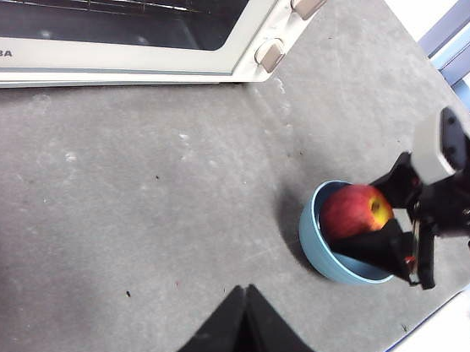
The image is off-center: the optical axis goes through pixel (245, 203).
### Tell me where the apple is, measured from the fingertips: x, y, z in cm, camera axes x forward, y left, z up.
26.6, -11.1, 2.2

